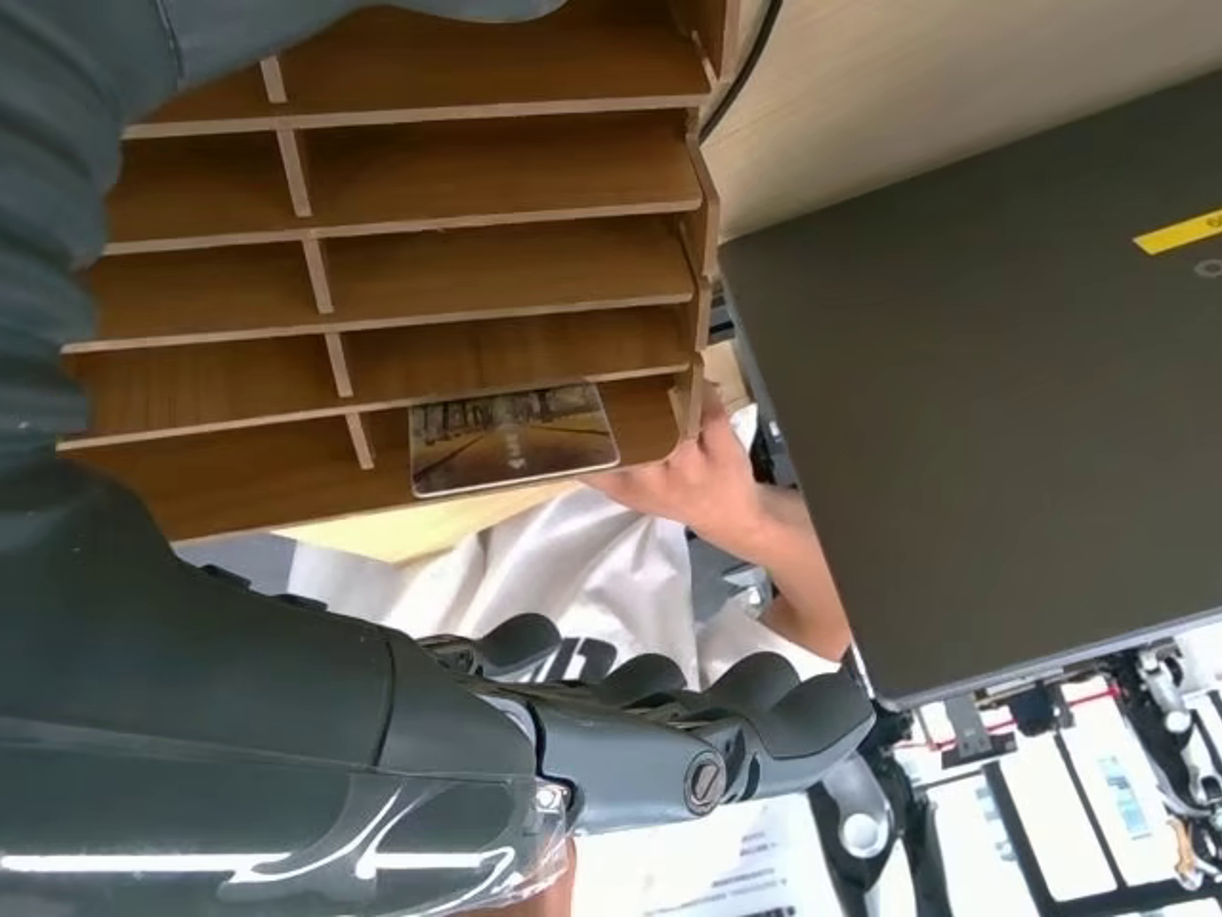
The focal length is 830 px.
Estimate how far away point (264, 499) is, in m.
0.25
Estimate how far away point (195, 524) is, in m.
0.24
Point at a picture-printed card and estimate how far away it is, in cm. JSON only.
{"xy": [516, 436], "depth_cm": 22.7}
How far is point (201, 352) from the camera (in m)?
0.23
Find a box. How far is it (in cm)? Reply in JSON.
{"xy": [417, 213], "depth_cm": 20.0}
